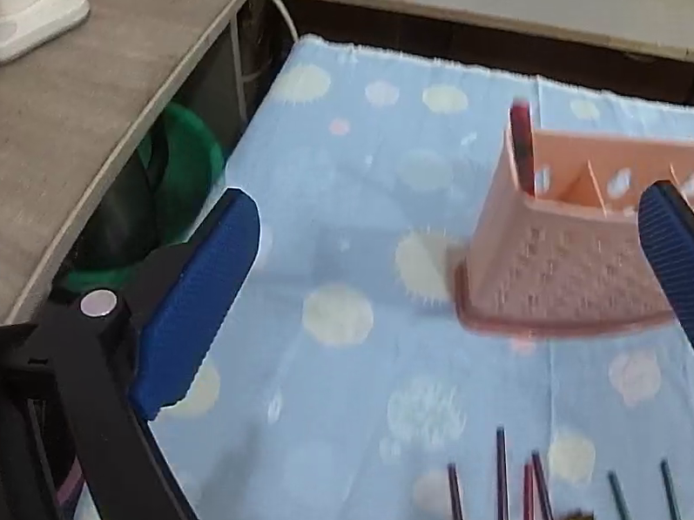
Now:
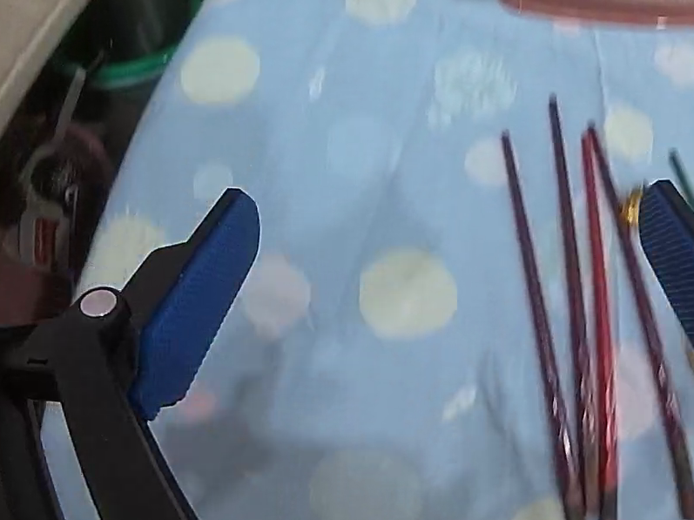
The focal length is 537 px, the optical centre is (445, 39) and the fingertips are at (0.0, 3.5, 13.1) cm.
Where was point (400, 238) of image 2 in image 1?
out of view
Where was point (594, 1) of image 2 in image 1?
[552, 323]
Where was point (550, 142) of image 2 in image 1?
[494, 473]
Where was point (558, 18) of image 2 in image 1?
[515, 336]
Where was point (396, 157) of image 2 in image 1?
[349, 485]
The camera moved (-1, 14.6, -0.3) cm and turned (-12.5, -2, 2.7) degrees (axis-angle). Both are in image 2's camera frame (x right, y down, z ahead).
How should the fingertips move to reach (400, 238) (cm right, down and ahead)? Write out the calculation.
Match in image 1: out of view, so can't triangulate
Depth by eye ~ 25.7 cm
Right of the camera ~ -2.2 cm
Down from the camera ~ 10.0 cm
Offset = (right, down, depth) - fingertips = (-2.2, 10.0, 25.7) - (0.0, 3.5, 13.1) = (-2.2, 6.5, 12.6) cm
Between the fingers? no
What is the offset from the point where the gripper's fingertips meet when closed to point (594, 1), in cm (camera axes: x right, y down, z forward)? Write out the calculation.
Match in image 1: (552, 323)
Lens distortion: too large to triangulate
Depth by eye ~ 36.9 cm
Right of the camera ~ 10.6 cm
Down from the camera ~ -2.7 cm
Offset = (right, down, depth) - fingertips = (10.6, -2.7, 36.9) - (0.0, 3.5, 13.1) = (10.6, -6.2, 23.8) cm
Between the fingers? no
